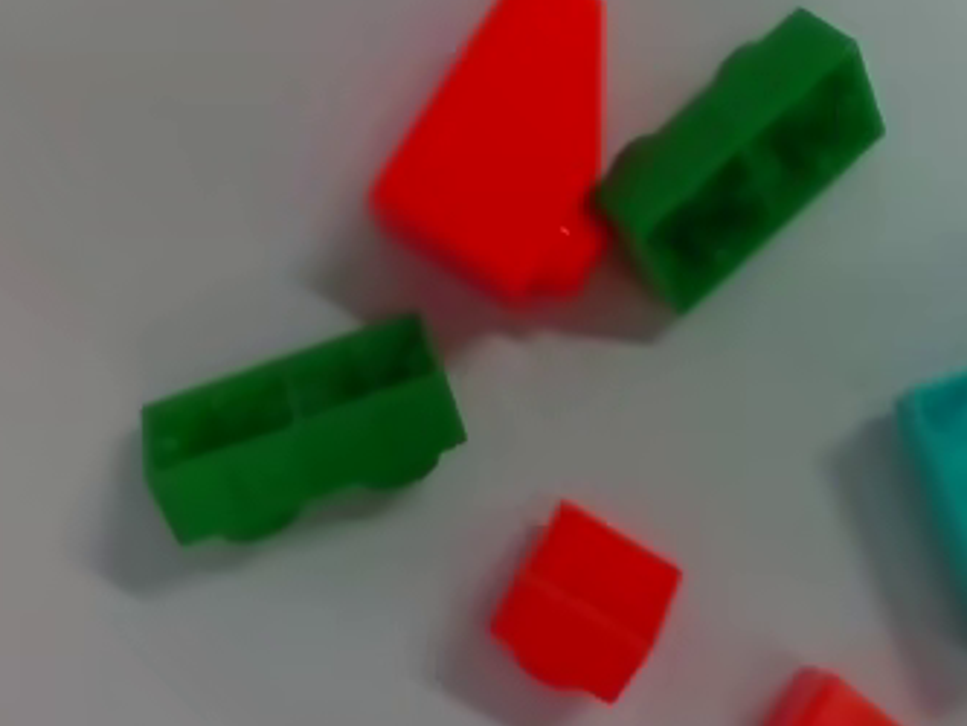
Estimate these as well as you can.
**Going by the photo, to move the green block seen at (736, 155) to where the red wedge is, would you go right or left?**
Left.

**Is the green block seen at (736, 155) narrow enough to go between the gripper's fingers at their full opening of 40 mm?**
Yes.

